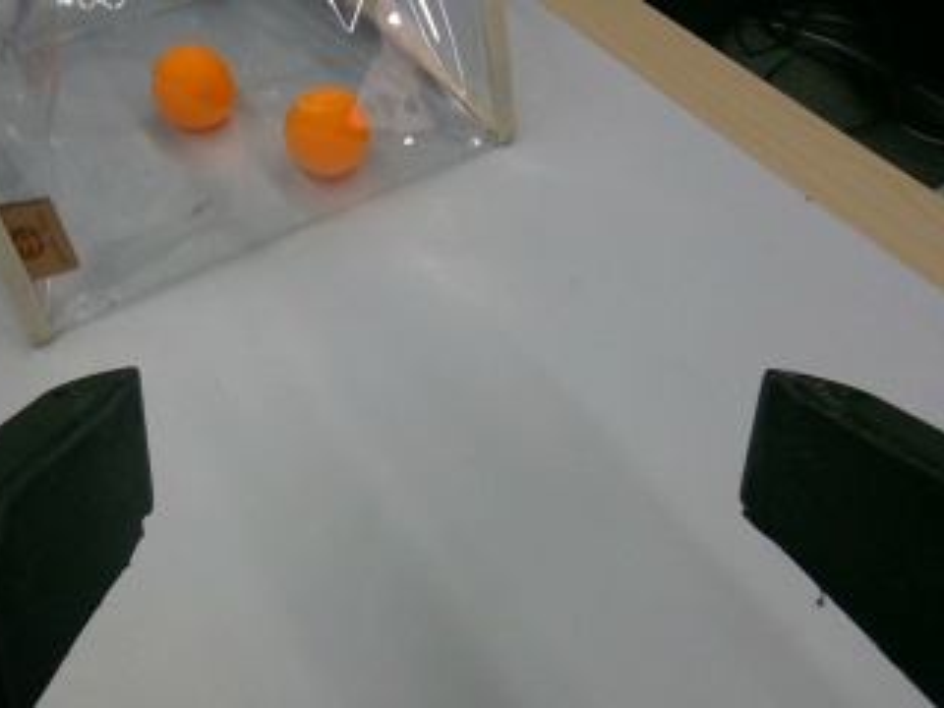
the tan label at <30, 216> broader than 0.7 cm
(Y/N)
Y.

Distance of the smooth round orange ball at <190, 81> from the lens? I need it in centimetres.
Around 31.0 cm.

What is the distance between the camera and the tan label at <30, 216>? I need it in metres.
Approximately 0.226 m.

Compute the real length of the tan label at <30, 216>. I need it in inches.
I'd say 1.1 in.

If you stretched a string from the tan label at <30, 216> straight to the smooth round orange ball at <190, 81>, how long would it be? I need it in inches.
~4.8 in

